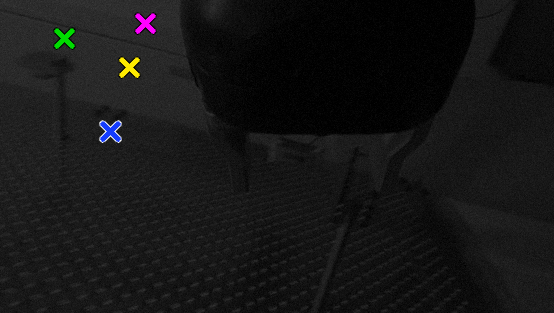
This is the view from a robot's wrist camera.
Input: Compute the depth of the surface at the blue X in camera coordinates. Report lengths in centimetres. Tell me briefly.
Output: Looks like 59.5 cm.
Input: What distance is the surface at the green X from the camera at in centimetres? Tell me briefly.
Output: About 107.8 cm from the camera.
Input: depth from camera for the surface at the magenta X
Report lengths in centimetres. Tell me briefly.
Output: Approximately 126.9 cm.
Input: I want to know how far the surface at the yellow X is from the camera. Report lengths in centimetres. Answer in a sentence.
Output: The surface at the yellow X sits about 110.3 cm away.
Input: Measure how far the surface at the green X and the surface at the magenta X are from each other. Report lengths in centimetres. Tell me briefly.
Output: Best guess: 26.9 cm.
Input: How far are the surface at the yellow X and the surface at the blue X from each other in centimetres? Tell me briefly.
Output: Looks like 58.0 cm.
